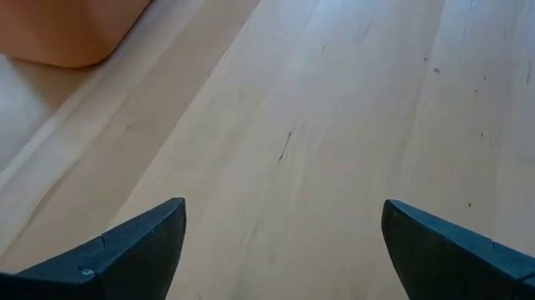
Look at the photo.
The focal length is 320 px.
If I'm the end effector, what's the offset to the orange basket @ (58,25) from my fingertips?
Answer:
Should be 5.6 inches to the left, 2.8 inches up and 5.2 inches forward.
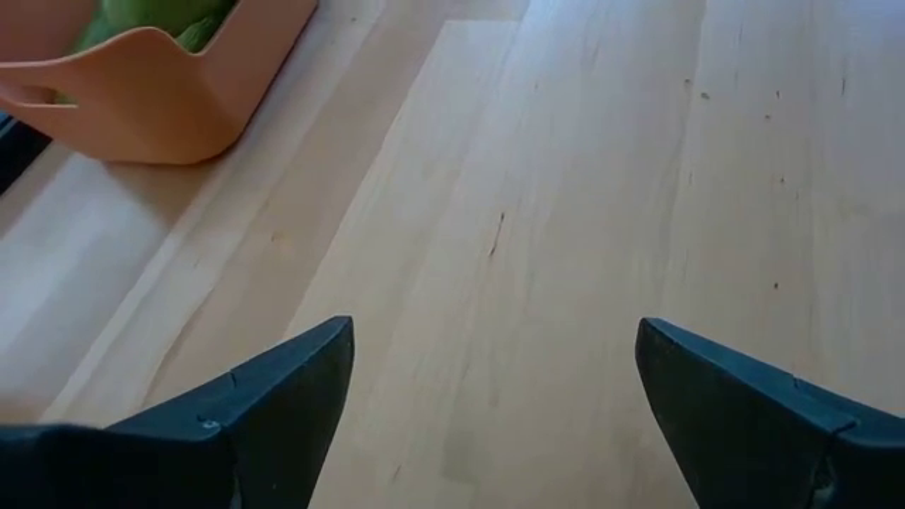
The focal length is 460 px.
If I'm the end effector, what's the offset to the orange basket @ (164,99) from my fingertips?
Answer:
Should be 5.8 inches to the left, 2.1 inches up and 5.1 inches forward.
